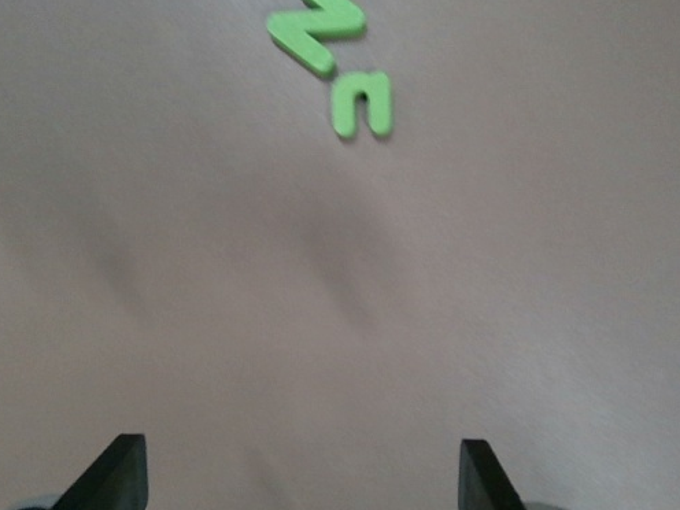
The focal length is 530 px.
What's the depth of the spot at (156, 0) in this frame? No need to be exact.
Looks like 224 millimetres.
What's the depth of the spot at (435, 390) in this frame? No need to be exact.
Looks like 231 millimetres.
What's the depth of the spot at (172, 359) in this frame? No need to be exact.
Looks like 236 millimetres.
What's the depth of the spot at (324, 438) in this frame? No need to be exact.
Looks like 235 millimetres.
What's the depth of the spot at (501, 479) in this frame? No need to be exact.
Looks like 125 millimetres.
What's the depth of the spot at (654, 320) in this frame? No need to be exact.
Looks like 224 millimetres.
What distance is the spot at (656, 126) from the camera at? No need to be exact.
It's about 217 millimetres away.
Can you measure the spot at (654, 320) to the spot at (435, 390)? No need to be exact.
approx 97 millimetres
